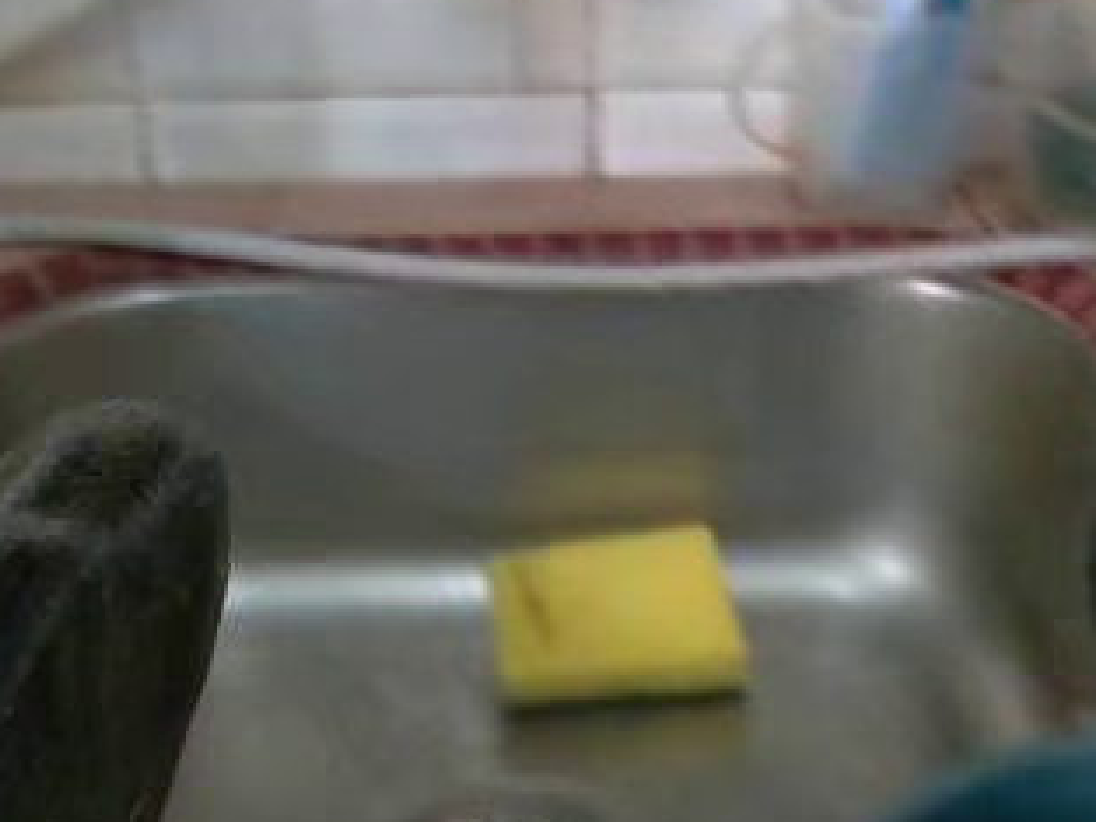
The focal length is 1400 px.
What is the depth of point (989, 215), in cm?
52.0
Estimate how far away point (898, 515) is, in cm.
55.5
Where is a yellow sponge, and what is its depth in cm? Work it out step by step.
Position in the image: (625, 613)
Opposite edges: (499, 635), (732, 605)
Size in the image = sqrt((732 - 499)^2 + (635 - 605)^2) = 235 px
True size ≈ 9.1 cm
Depth = focal length * true size / size in the image = 1400 * 9.1 / 235 = 54.2 cm
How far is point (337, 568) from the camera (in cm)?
57.7
